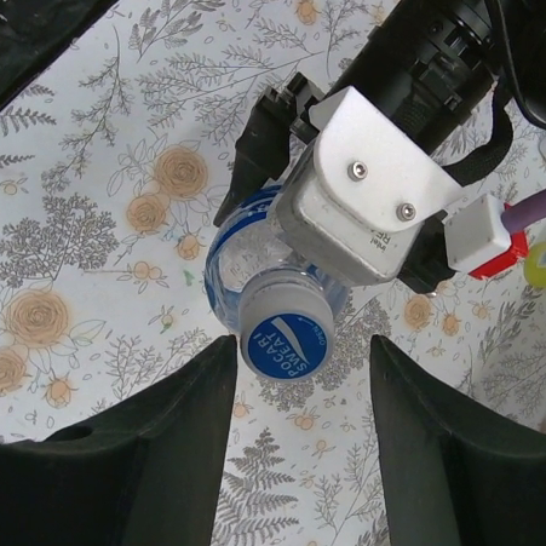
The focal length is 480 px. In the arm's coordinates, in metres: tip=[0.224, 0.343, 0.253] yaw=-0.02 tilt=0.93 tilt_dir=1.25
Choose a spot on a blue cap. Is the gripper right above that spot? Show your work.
Blue cap: at (288, 333)
Going straight down, the gripper lands at: (302, 347)
Gap right in the image ~ -0.005 m
Gap up in the image ~ 0.005 m
Image right, in the arm's axes = (cos(yaw), sin(yaw)) = (cos(-0.02), sin(-0.02)) = (1.000, -0.020)
Image up, in the arm's axes = (-sin(yaw), cos(yaw)) = (0.020, 1.000)
Move = gap right * image right + gap up * image up = -0.005 * (1.000, -0.020) + 0.005 * (0.020, 1.000) = (-0.005, 0.005) m
Target = tip + move = (0.224, 0.343) + (-0.005, 0.005) = (0.219, 0.348) m
Distance to move = sqrt((-0.005)**2 + 0.005**2) = 0.007 m
Lined up (within 0.02 m)? 0.007 < 0.02, so yes
